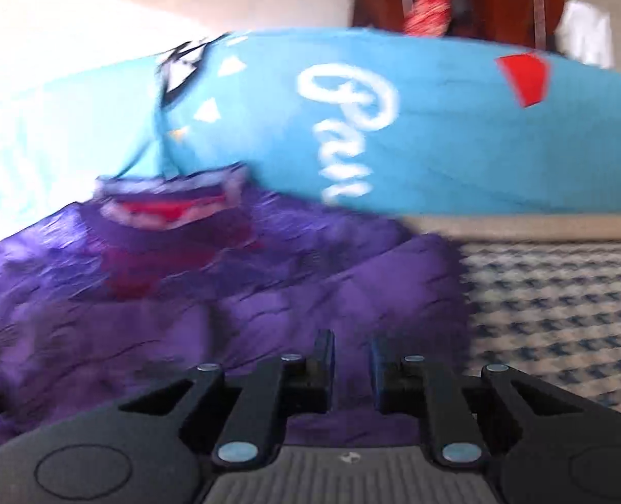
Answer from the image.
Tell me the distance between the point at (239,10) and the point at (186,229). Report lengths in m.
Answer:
Best guess: 1.027 metres.
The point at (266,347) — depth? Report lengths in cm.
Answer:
21.4 centimetres from the camera.
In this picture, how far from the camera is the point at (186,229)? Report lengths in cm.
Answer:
I'd say 31.0 centimetres.
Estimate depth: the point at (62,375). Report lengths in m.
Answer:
About 0.201 metres from the camera.
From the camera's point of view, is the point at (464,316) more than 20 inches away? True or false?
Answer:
False
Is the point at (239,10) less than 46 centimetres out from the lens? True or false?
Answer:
False
